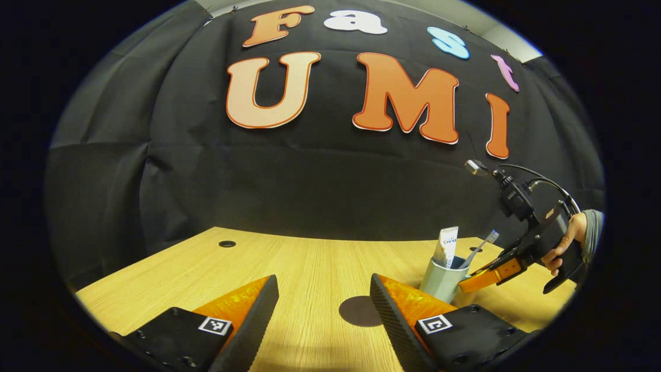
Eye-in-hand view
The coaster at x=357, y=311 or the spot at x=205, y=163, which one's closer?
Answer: the coaster at x=357, y=311
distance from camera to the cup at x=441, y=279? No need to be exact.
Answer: 24 centimeters
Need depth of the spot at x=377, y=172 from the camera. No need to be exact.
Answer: 57 centimeters
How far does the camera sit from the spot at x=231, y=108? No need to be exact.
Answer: 50 centimeters
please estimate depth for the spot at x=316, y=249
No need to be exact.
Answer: 55 centimeters
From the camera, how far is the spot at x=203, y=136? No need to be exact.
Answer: 51 centimeters
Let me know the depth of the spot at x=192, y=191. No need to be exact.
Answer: 53 centimeters
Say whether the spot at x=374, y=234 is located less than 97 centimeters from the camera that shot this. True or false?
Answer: true
